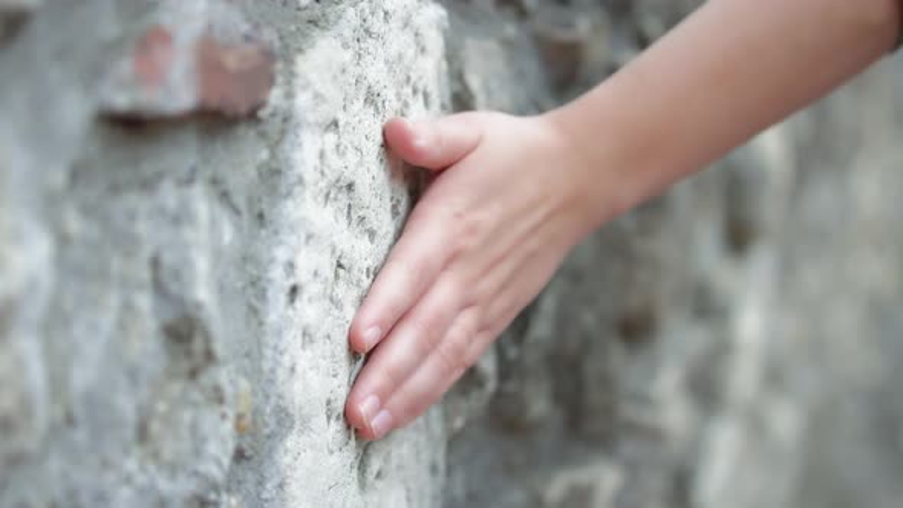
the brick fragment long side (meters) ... 0.085
